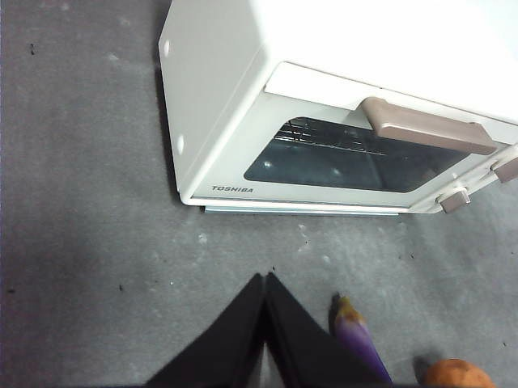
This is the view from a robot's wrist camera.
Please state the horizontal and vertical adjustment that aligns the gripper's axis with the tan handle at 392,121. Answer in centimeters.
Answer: right by 8.3 centimeters; up by 3.1 centimeters
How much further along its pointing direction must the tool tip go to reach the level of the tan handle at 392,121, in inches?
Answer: 5.5 inches
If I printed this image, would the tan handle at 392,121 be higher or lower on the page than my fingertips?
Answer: higher
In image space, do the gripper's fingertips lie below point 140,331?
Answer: no
